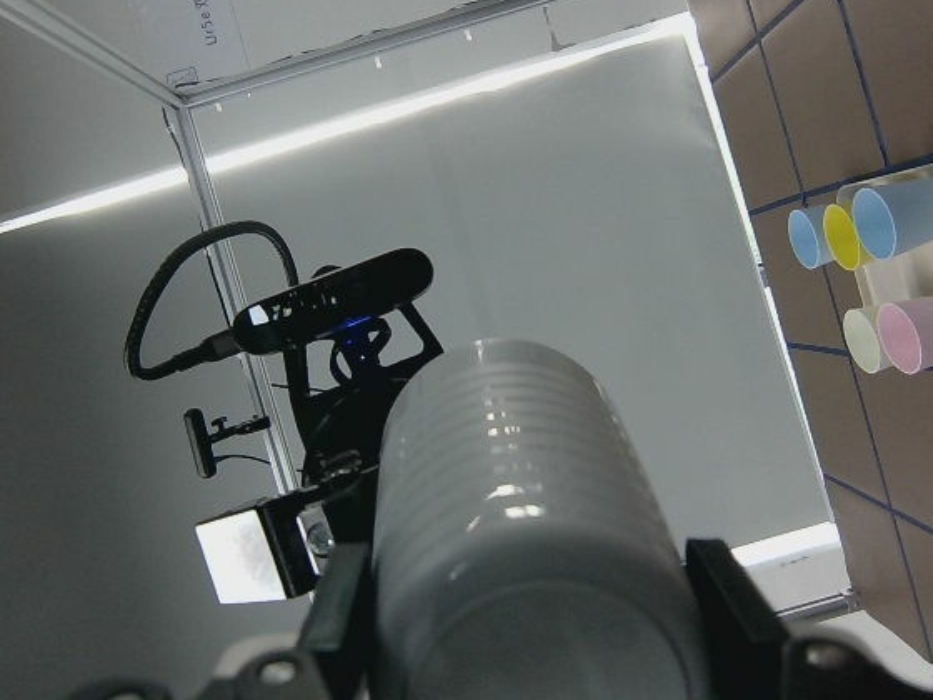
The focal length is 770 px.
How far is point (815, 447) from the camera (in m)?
1.354
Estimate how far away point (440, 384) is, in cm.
18.1
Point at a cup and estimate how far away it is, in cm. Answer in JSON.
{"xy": [902, 215], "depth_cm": 75.0}
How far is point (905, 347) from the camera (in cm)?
79.2
